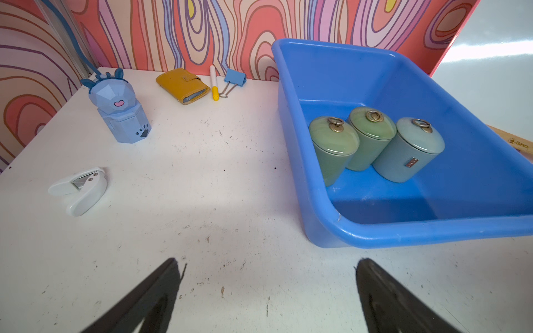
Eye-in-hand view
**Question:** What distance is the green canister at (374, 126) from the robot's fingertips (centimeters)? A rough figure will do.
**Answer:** 29 cm.

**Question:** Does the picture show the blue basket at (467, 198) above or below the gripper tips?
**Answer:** Above.

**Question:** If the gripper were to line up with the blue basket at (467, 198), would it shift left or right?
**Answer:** Right.

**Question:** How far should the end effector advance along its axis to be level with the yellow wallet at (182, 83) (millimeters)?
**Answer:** 396 mm.

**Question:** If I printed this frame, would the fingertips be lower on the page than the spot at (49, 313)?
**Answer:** No.

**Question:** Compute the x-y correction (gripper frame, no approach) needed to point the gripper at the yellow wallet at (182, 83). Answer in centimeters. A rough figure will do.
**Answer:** 20 cm to the left, 5 cm up.

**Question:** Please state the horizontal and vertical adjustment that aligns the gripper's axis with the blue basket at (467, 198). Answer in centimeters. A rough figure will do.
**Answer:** 31 cm to the right, 9 cm down.

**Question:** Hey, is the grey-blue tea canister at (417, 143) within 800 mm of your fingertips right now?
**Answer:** Yes.

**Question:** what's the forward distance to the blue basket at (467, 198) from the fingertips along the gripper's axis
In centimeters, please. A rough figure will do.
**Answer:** 17 cm.

